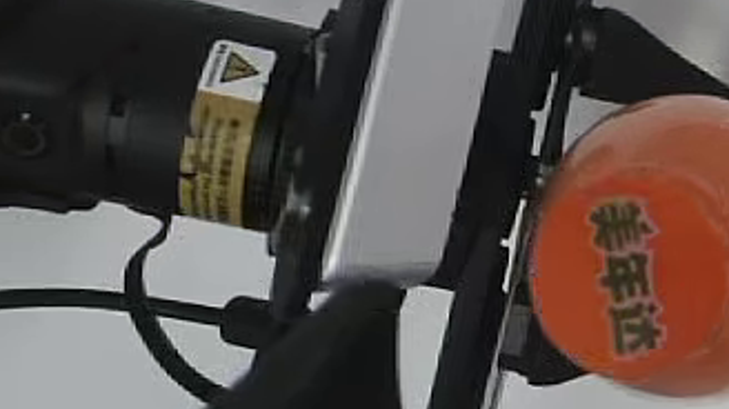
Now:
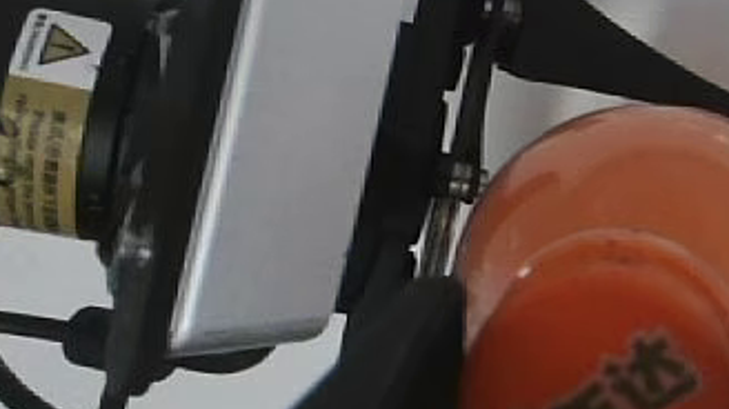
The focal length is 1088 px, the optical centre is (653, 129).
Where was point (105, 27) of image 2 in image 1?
[271, 54]
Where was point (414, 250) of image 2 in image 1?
[506, 243]
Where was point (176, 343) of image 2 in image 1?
[326, 273]
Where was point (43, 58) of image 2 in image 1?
[224, 78]
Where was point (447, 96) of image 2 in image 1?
[535, 115]
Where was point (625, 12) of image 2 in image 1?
[692, 51]
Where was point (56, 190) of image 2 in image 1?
[229, 181]
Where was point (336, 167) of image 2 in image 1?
[446, 146]
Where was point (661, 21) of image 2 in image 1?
[725, 62]
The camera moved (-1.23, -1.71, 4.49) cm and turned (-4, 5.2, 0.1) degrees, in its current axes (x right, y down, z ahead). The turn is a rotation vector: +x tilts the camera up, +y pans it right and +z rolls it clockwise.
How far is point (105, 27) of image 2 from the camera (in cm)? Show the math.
Match in image 1: (271, 54)
Lens distortion: small
Without the rotation = (271, 54) rotated by (4, -5.2, -0.1) degrees = (152, -26)
Shift in y = -26 - 27 = -53 px
Pixels from centre = -26 - 129 = -155 px
Depth = (focal length × move down - pixels from centre × move ahead) / shift = (1088 × (-1.71) - (-155) × 4.49) / (-53) = (-1860.48 - (-695.95)) / (-53) = -1164.53 / (-53) = 22.0 cm
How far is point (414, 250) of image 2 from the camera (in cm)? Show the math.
Match in image 1: (506, 243)
Lens distortion: small
Without the rotation = (506, 243) rotated by (4, -5.2, -0.1) degrees = (405, 168)
Shift in y = 168 - 250 = -82 px
Pixels from centre = 168 - 129 = 39 px
Depth = (focal length × move down - pixels from centre × move ahead) / shift = (1088 × (-1.71) - 39 × 4.49) / (-82) = (-1860.48 - 175.11) / (-82) = -2035.59 / (-82) = 24.8 cm
